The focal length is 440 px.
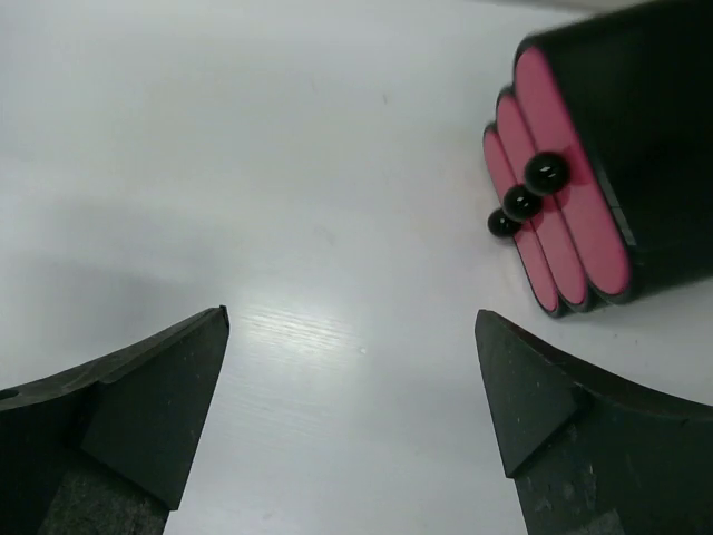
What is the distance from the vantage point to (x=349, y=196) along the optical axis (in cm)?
48.4

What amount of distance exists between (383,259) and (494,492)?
0.248 m

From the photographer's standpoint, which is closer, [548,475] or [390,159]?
[548,475]

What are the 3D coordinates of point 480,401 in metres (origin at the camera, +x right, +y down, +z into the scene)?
(0.111, 0.134, 0.425)

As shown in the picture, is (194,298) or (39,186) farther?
(39,186)

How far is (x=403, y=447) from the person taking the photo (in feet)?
1.383

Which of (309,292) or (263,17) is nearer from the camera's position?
(309,292)

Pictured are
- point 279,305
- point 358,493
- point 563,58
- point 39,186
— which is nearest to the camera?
point 563,58

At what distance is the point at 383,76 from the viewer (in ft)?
1.688

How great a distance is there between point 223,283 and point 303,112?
0.219 m

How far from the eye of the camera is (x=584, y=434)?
75mm

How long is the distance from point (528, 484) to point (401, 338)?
342 millimetres

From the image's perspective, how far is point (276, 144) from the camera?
0.507 m

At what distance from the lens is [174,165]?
1.682 feet

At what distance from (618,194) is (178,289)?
1.392 ft

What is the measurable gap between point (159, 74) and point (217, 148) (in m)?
0.137

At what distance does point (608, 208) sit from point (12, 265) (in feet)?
1.998

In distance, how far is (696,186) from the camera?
0.889ft

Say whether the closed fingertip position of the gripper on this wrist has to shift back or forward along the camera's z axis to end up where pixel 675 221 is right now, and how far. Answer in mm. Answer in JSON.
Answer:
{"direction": "forward", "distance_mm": 119}

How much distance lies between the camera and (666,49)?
0.962 feet

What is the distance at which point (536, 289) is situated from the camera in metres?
0.426

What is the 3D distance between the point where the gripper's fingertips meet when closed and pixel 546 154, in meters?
0.225

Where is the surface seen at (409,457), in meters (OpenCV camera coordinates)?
(0.041, 0.186, 0.419)

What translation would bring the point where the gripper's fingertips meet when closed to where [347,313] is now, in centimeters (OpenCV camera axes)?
(-1.4, 3.2, 30.6)

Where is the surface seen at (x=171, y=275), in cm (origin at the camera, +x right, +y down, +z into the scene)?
(-21.6, 1.3, 48.2)

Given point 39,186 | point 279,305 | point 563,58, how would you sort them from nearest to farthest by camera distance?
point 563,58
point 279,305
point 39,186

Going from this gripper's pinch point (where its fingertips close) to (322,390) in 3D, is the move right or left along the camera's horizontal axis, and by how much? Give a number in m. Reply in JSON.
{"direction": "left", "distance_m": 0.038}
